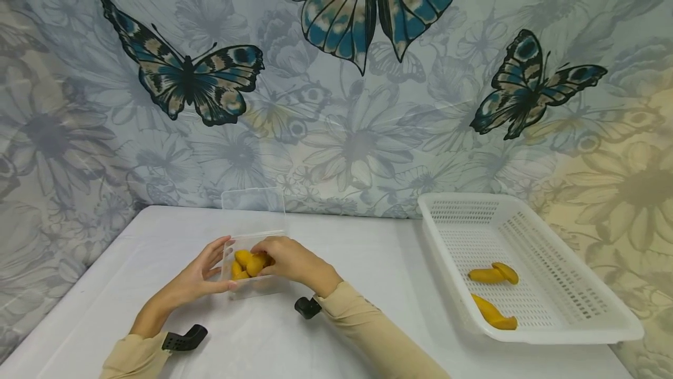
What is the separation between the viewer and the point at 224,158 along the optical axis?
55.6 cm

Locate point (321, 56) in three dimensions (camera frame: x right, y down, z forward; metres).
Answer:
(-0.011, -0.226, 0.379)

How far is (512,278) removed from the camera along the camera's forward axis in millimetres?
501

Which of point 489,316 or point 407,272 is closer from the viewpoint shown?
point 489,316

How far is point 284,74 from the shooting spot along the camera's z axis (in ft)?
1.331

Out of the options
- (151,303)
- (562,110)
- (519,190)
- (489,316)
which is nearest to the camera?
(151,303)

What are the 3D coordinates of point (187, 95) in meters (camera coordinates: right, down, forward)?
(-0.254, -0.188, 0.442)

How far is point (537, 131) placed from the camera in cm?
53.1

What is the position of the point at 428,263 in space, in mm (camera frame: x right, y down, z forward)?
(228, 188, 562)

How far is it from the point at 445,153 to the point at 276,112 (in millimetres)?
348

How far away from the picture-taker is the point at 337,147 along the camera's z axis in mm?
489

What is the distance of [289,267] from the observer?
0.397 m

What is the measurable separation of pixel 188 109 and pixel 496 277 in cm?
71.9

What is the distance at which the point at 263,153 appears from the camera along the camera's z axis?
1.765 ft

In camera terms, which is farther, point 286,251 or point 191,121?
point 191,121

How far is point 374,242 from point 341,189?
16.9 centimetres

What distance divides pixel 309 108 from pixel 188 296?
401 mm

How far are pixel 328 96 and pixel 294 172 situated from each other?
20.1 centimetres

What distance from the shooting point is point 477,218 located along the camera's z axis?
63.4cm

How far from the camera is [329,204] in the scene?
2.040 ft

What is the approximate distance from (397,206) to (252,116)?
15.74 inches

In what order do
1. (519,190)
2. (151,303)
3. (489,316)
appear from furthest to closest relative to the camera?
(519,190)
(489,316)
(151,303)
